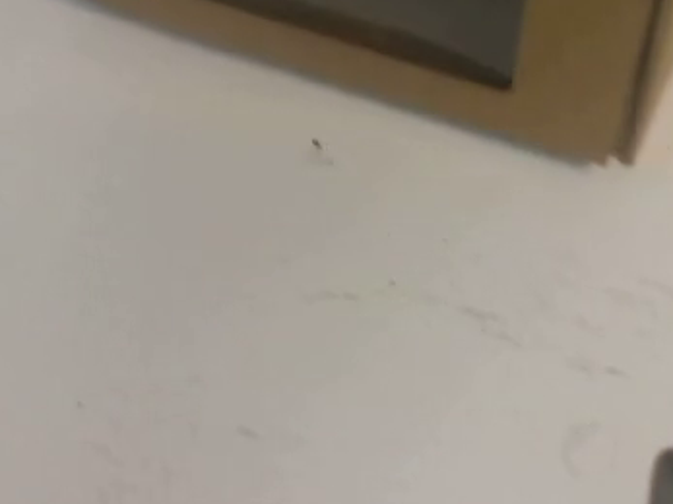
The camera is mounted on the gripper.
The spot at (388, 297) from the spot at (373, 479), distance?
A) 129 mm
B) 81 mm
Answer: B) 81 mm
I'm checking: the spot at (497, 347) further than 600 mm from the camera?
A) Yes
B) No
Answer: B) No
Is the spot at (237, 431) nearer to the point the photo was taken from than the spot at (192, 105)?
A) Yes
B) No
Answer: A) Yes
Need depth of the spot at (388, 297) from the camera.
A) 492 mm
B) 307 mm
C) 791 mm
D) 191 mm
Answer: A) 492 mm
